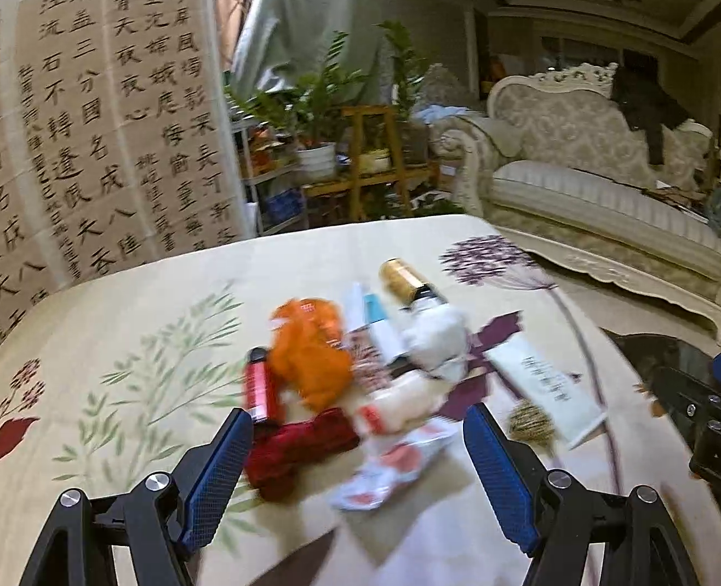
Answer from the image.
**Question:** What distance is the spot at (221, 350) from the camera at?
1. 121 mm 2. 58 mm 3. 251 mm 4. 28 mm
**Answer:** 3

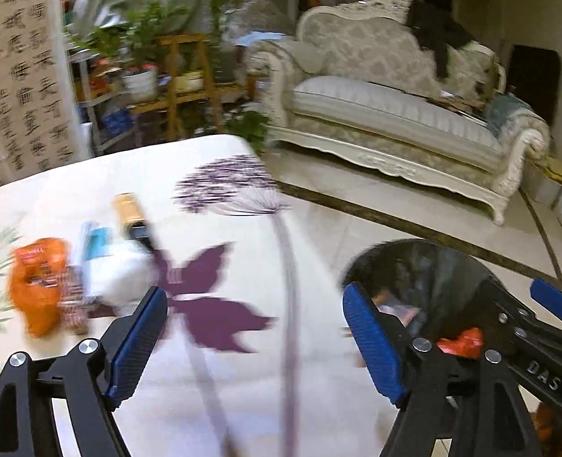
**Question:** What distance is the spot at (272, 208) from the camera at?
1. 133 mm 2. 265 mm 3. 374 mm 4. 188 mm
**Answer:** 2

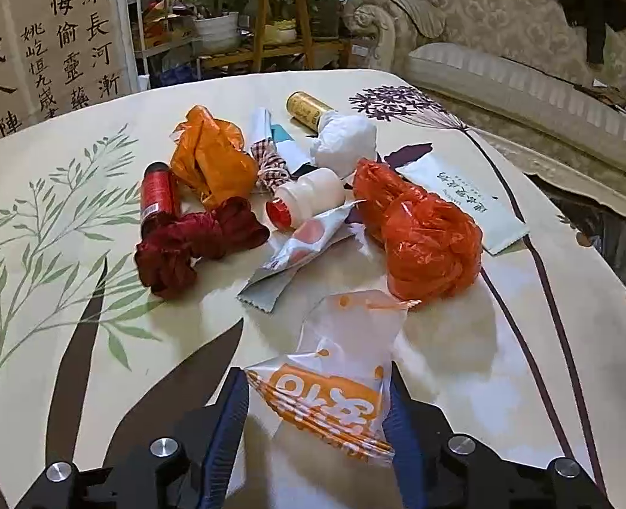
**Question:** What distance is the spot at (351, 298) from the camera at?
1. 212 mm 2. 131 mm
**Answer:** 2

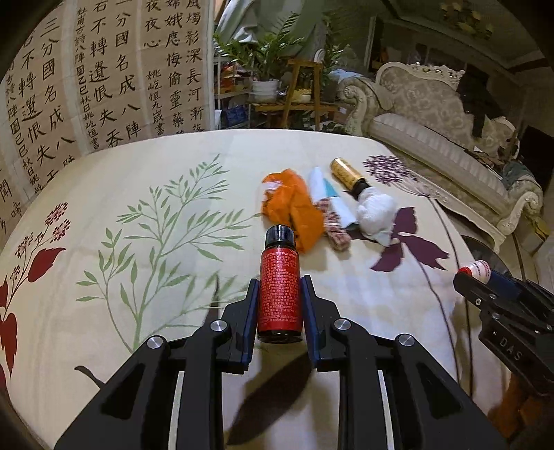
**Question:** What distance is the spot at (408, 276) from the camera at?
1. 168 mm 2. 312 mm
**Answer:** 1

